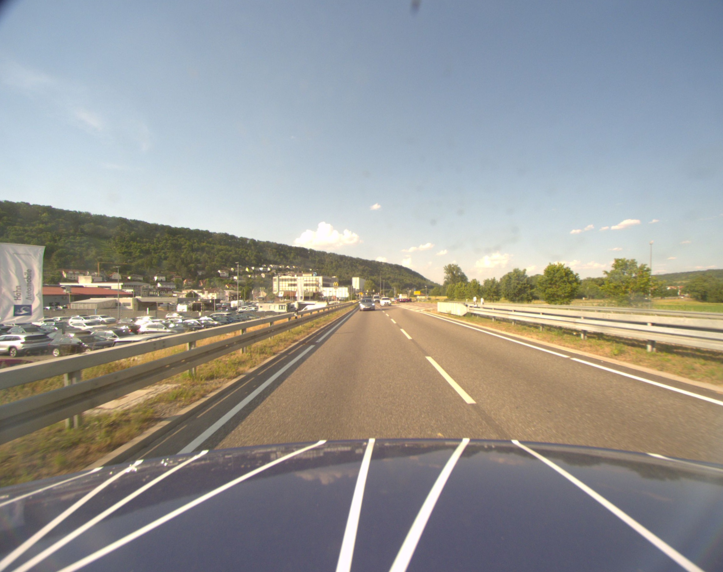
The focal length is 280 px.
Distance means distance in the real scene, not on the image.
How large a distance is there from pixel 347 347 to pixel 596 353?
22.7 feet

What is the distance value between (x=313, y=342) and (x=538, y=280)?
5603cm

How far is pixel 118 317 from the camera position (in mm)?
58098

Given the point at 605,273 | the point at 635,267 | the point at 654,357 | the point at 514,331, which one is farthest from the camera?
the point at 605,273

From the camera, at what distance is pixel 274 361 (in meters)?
7.05

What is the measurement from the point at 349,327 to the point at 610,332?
10866mm

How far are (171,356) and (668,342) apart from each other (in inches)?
392

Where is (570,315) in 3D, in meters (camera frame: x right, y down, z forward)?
(21.23, 2.98, 27.15)

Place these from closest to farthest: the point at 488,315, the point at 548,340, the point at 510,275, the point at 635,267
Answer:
the point at 548,340 < the point at 488,315 < the point at 635,267 < the point at 510,275

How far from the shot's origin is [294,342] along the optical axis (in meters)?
9.66

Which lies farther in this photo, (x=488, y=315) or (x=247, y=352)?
(x=488, y=315)

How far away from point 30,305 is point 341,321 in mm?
16194

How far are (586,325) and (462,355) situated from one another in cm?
361

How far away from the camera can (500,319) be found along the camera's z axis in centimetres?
1262

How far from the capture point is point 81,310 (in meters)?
59.5

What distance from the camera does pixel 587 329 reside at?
7.93 meters

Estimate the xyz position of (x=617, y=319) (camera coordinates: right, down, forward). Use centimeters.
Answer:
(2171, 279, 2262)

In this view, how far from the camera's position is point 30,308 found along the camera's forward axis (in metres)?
15.0

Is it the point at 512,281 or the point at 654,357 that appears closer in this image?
the point at 654,357

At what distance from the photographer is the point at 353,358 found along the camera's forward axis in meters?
7.42

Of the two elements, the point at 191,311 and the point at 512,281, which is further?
the point at 512,281

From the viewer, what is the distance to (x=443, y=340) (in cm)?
1111

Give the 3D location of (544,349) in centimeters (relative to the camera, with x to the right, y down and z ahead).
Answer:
(576, 199, 842)
